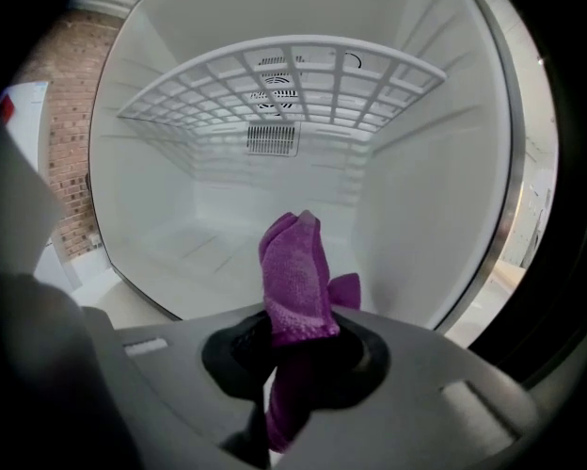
Q: What distance separates the spot at column 195, row 301 from the camera?
A: 12.5 cm.
Q: Estimate how far the spot at column 270, row 150 lies from the spot at column 230, row 170 in the physical scene.
A: 9.0 cm.
Q: What's the camera's distance to the spot at column 230, row 170?
A: 24.8 cm.
Q: Straight-line distance, the spot at column 312, row 147 to the spot at column 253, row 206?
A: 15.1 cm.
Q: Distance between the spot at column 195, row 301 and the spot at column 245, row 108 please
A: 24.2 cm.
Q: Which has more distance from the camera: the spot at column 312, row 147 or the spot at column 253, row 206?
A: The spot at column 253, row 206.
Q: Depth of the spot at column 373, row 165 from the viewer?
A: 17.0 cm.
Q: Which is closer to where the photo was taken from, the spot at column 270, row 150 or the spot at column 245, row 108?
A: The spot at column 245, row 108.
